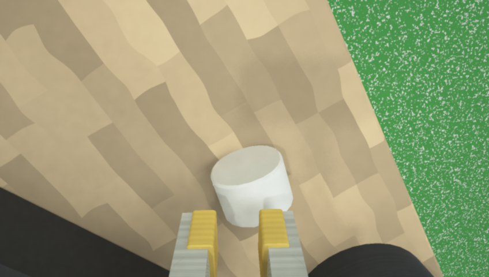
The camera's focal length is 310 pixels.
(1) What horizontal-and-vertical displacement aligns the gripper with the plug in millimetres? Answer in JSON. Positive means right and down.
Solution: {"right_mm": 6, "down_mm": -12}
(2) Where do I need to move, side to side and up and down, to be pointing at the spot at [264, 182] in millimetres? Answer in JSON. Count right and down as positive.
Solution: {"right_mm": 12, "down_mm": -12}
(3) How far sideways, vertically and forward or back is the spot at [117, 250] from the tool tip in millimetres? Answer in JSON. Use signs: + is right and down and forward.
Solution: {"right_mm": -72, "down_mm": 50, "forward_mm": 36}
